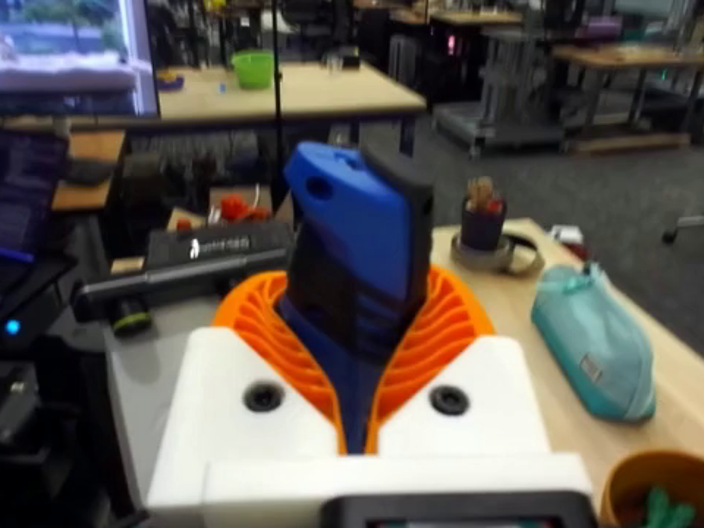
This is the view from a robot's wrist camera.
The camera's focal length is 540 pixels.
distance to the surface at 571,106 minus distance to the surface at 587,313 (metres) = 4.17
distance to the surface at 651,28 minus distance to the surface at 16,162 (metres) = 3.81
distance to the surface at 697,232 minus distance to the surface at 408,126 (metres) = 0.53
